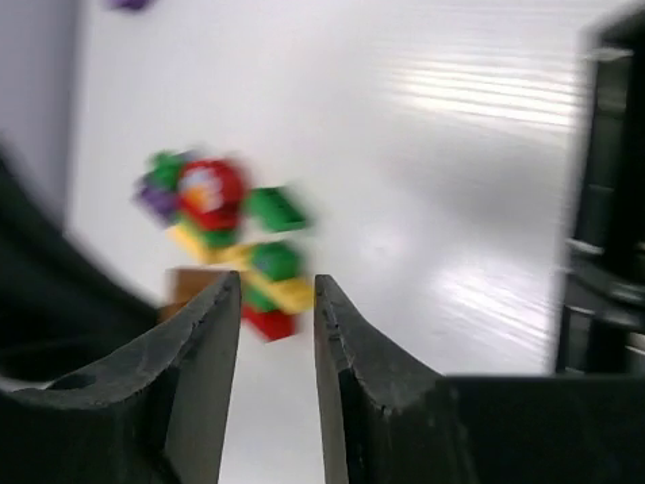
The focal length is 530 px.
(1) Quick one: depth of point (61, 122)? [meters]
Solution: about 0.755 metres
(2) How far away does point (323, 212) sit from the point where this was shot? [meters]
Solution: about 0.427 metres
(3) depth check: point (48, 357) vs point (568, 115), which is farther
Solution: point (568, 115)
